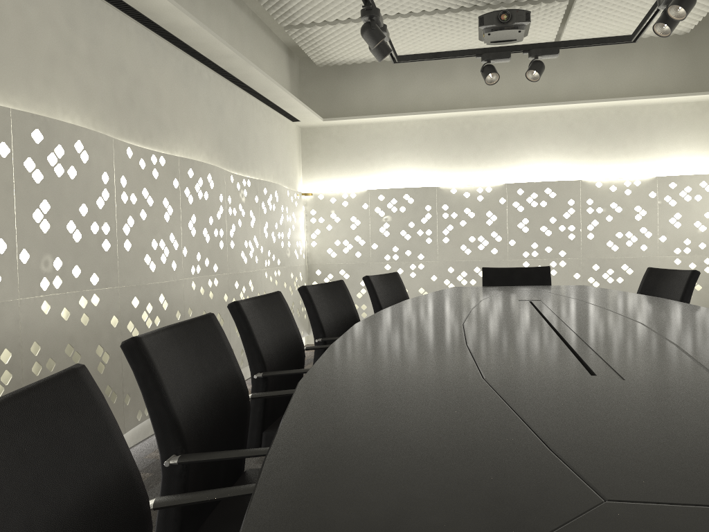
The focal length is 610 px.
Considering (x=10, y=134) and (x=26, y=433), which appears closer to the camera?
(x=26, y=433)

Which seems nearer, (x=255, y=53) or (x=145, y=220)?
(x=145, y=220)

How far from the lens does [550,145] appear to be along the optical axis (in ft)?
17.3

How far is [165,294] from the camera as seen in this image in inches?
120

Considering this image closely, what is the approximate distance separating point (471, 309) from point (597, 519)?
181 centimetres

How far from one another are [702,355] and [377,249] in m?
4.22

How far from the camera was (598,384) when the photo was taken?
3.52ft

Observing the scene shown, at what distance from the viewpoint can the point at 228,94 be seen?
4.08 m

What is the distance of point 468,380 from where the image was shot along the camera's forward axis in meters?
1.13

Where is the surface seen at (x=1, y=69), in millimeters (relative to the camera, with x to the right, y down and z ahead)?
(-1226, -681, 2131)

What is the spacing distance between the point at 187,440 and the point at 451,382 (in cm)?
49

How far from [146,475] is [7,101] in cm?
152

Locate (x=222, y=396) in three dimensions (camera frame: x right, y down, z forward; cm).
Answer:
(-30, 29, 139)

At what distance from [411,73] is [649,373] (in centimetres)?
475

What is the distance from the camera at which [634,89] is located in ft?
16.8

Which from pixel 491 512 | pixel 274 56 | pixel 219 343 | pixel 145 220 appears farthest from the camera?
pixel 274 56

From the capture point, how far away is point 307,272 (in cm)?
561

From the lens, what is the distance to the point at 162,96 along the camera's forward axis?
3217 mm

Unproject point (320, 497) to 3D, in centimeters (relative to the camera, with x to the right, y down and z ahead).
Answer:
(-3, 23, 62)

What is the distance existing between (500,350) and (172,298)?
212 centimetres

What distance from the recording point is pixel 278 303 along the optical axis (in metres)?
2.15

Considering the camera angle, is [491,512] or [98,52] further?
[98,52]

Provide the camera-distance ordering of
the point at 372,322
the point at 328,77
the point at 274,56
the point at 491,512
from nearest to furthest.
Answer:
the point at 491,512
the point at 372,322
the point at 274,56
the point at 328,77
